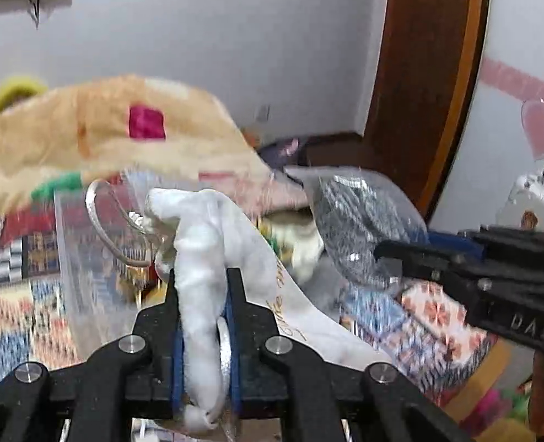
1. Camera distance of the spot at (319,300)? Answer in cm. Answer in JSON.
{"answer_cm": 32.8}
2. Camera distance of the spot at (80,53)? Answer in cm. Answer in JSON.
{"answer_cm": 114.6}
3. Camera distance of the spot at (452,166)? Answer in cm. Answer in JSON.
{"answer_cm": 125.7}
4. Camera distance of the spot at (358,205)? Answer in cm. Answer in JSON.
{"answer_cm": 18.2}
5. Camera distance of the spot at (117,387)? Answer in cm. Answer in JSON.
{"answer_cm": 6.1}
